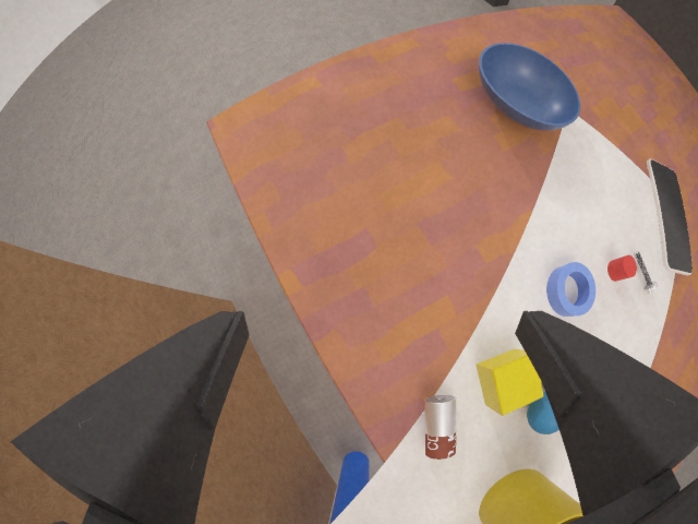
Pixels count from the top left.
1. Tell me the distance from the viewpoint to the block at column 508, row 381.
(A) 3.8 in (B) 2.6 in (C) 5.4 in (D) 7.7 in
D
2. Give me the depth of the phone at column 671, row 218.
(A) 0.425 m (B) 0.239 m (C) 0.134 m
B
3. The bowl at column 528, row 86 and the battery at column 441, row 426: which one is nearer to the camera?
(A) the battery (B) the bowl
A
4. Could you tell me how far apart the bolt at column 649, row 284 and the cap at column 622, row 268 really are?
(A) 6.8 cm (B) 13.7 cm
A
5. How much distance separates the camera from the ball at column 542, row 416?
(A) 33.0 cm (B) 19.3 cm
B
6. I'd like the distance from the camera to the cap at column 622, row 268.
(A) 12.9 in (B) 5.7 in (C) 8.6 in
C
